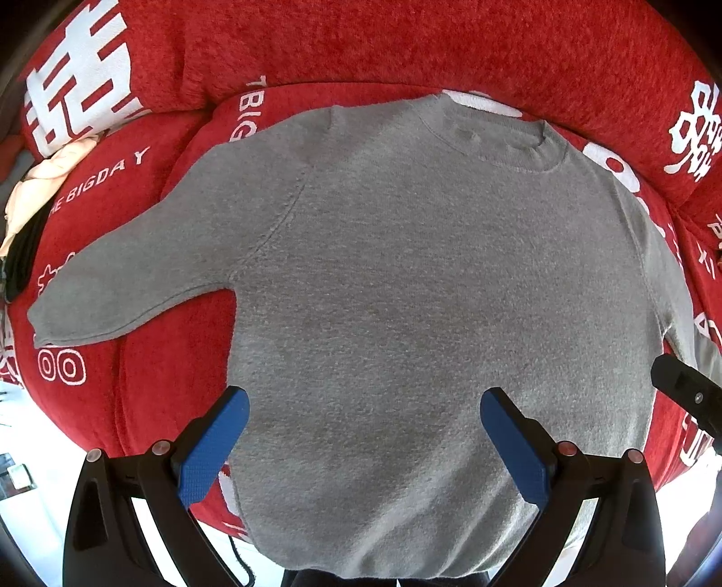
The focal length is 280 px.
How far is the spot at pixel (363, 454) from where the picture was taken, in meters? 0.163 m
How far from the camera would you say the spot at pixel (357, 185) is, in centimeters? 19.7 cm
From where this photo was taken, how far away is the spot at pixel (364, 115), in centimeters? 21.3 cm
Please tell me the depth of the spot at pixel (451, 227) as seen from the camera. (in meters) 0.191 m
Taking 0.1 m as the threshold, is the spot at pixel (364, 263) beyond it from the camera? yes
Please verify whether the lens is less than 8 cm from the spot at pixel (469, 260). no
